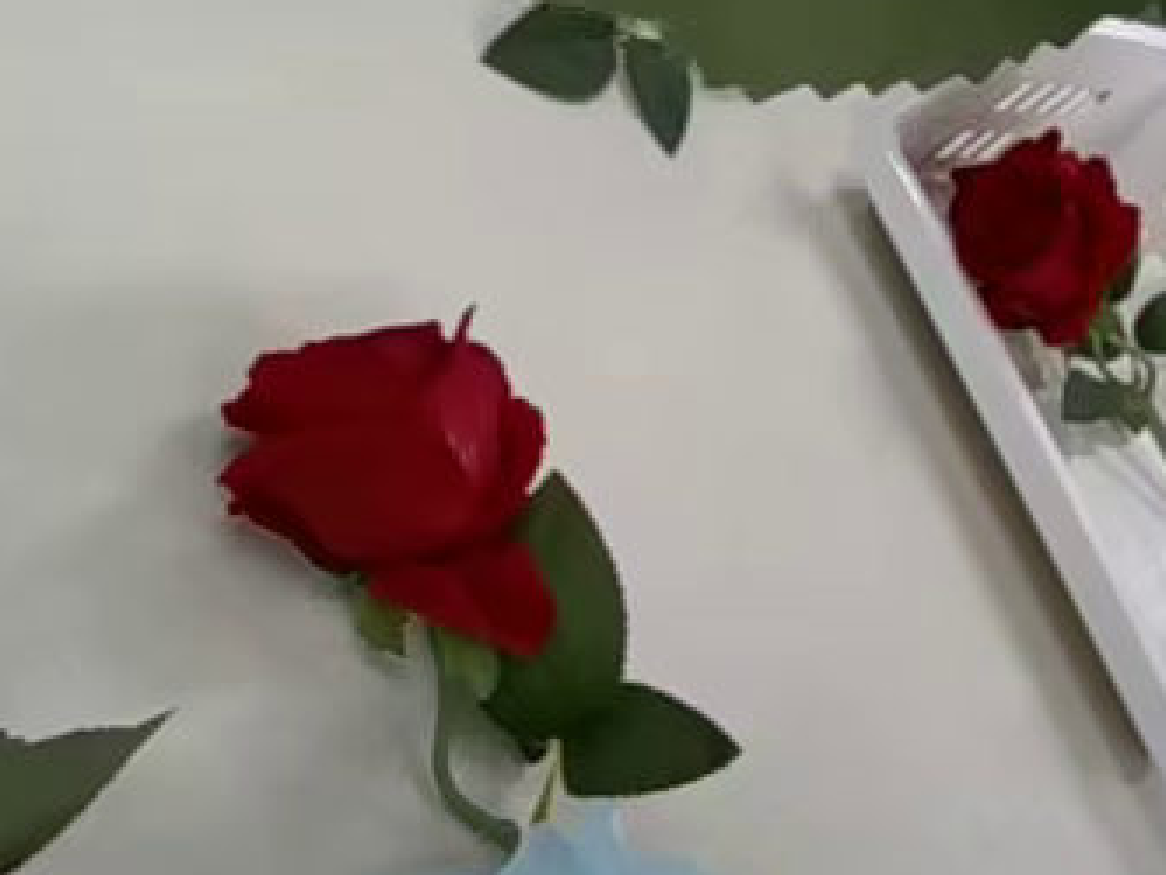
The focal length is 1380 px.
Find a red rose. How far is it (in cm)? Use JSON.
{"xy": [1041, 236], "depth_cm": 61.0}
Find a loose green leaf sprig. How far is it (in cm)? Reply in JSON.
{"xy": [618, 61], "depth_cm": 58.5}
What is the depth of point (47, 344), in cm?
34.8
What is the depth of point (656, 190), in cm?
56.2
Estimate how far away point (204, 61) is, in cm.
42.9
